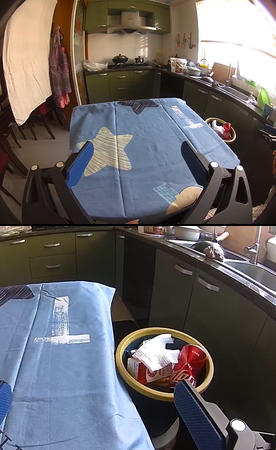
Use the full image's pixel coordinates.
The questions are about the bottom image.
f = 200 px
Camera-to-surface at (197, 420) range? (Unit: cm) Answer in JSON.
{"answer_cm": 8.9}
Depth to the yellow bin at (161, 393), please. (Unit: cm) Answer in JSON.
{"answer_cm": 37.4}
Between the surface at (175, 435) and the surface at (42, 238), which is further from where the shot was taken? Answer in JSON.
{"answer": "surface at (42, 238)"}
